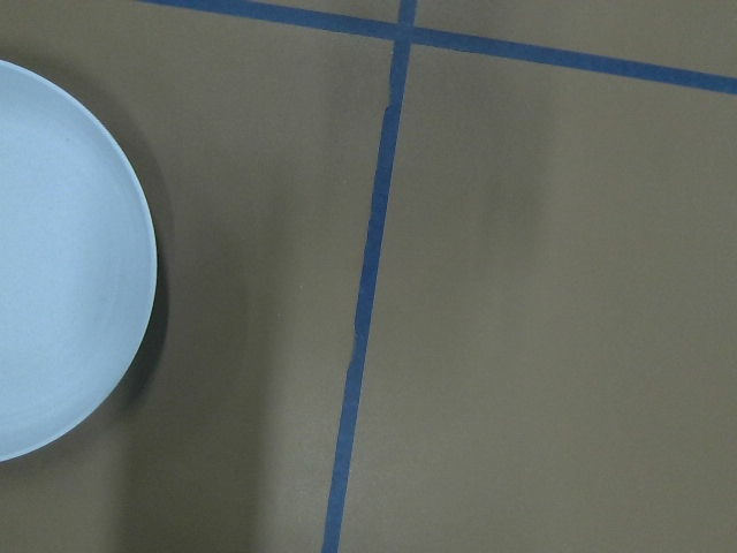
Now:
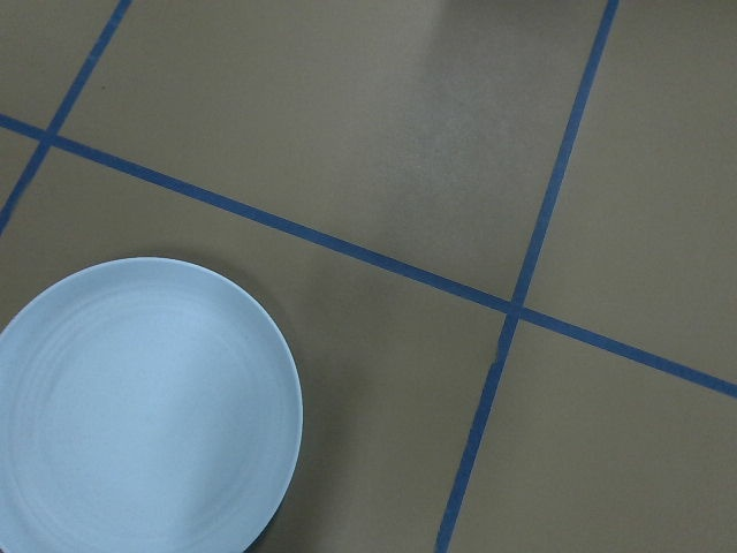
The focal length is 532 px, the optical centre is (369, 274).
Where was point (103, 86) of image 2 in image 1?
out of view
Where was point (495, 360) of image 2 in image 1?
[389, 102]
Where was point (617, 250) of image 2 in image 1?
out of view
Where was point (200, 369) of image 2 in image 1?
[20, 189]
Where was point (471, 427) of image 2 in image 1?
[373, 192]
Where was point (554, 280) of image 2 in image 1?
out of view
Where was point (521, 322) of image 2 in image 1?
[412, 47]
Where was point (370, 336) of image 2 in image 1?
[225, 106]
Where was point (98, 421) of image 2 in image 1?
out of view
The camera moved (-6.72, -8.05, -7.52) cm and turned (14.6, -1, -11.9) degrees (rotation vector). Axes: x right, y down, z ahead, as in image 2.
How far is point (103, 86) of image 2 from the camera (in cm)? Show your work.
Same point in image 1: out of view, so can't triangulate
Estimated depth ≈ 44.6 cm
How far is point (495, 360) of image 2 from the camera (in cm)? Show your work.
Same point in image 1: (389, 102)
Lens distortion: small
Without the rotation = (389, 102) rotated by (-14.6, 1, 11.9) degrees = (417, 250)
Parallax in y = 250 − 360 = -110 px
Pixels from centre = 250 − 274 = -24 px
Depth = (focal length × move down − pixels from centre × move ahead) ÷ parallax = (532 × (-8.05) − (-24) × (-7.52)) ÷ (-110) = (-4282.6 − 180.48) ÷ (-110) = -4463.08 ÷ (-110) = 40.6 cm
